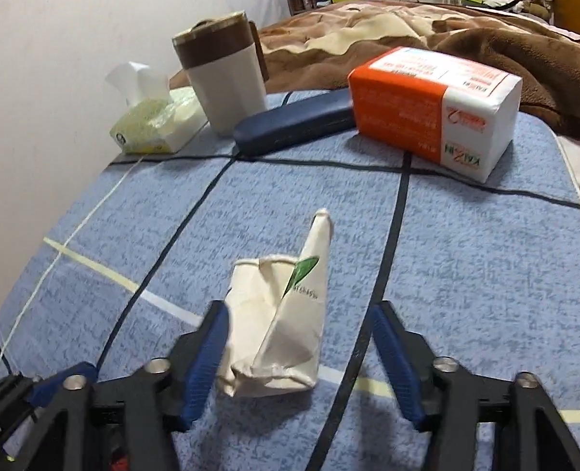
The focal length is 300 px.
Using depth, how far is the spot at <373, 345> from the spot at <79, 265>, in cm? Roughly is fine. Spell it out.
Twenty-eight centimetres.
How far away from the viewer does the spot at <319, 156> sit, in cm? Roughly is fine. Spell it out.
Twenty-five centimetres.
Which one is deeper in the image, the spot at <79, 265> or the spot at <423, 222>?
The spot at <79, 265>.
Ranking the spot at <373, 345> and the spot at <268, 379> by distance from the camera, which comes out farther?
The spot at <373, 345>.
Which of the spot at <455, 372> or the spot at <90, 228> is the shorter distance from the camera?
The spot at <455, 372>.
dist the spot at <319, 156> to the spot at <90, 228>, in cm? Roughly is fine. Spell it out.
Twenty-six centimetres.
What's the straight distance from the spot at <268, 379> over to the spot at <423, 222>, in cm? Roughly is fine. Spell it out.
Fourteen centimetres.
